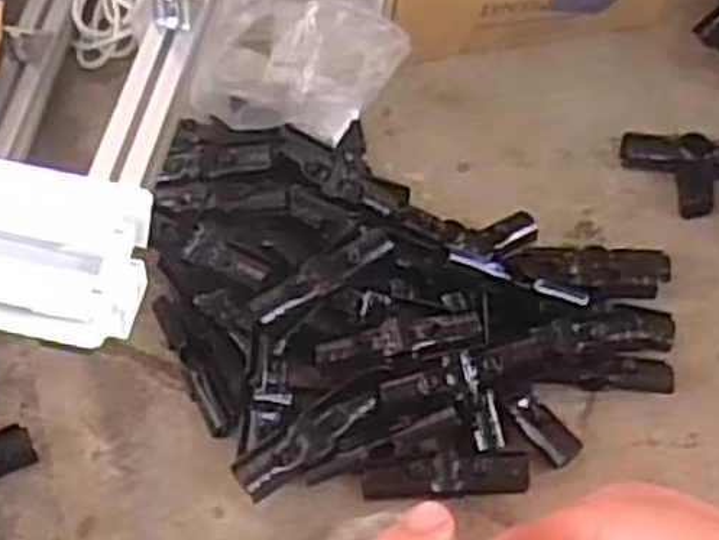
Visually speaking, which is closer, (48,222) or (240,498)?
(48,222)

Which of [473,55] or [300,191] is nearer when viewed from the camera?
[300,191]

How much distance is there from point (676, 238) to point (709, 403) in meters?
0.171

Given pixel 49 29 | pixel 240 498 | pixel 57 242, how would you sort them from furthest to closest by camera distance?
1. pixel 49 29
2. pixel 240 498
3. pixel 57 242

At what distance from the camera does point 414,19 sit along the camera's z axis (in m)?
1.023

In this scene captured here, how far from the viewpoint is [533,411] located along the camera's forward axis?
0.816 meters

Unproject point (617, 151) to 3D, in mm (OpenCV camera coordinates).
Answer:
(261, -120, 1026)

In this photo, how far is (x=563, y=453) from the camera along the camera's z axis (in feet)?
2.651

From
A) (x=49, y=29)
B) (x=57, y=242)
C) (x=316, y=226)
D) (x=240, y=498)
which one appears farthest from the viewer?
(x=49, y=29)

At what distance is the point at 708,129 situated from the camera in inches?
41.06

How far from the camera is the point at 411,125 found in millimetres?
1036

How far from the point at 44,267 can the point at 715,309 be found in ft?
1.978

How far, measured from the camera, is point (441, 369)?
79.4 cm

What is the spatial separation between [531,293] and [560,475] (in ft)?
0.500

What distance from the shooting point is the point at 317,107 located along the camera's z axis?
0.963 metres

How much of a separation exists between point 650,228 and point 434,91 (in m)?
0.268

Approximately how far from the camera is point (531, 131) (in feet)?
3.422

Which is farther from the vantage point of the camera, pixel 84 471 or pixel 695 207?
pixel 695 207

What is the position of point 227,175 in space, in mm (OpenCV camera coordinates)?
(-124, -89, 940)

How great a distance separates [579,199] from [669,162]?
0.097 metres

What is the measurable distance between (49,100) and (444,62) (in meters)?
0.419

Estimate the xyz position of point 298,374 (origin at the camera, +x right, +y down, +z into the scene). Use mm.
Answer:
(-51, 88, 834)

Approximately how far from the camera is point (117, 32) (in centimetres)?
103.3
